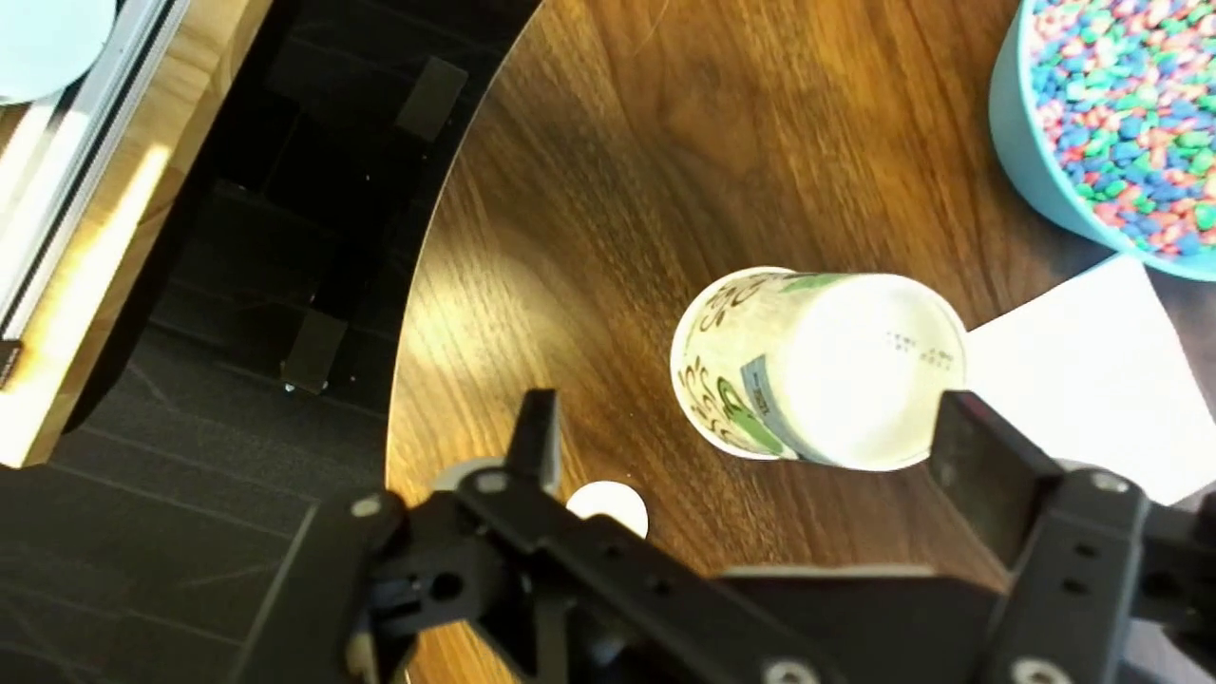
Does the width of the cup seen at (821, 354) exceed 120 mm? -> Nope
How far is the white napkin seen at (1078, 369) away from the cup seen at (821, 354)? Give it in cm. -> 20.9
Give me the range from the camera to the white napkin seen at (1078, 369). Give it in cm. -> 33.8
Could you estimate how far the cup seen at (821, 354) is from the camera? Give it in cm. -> 20.9
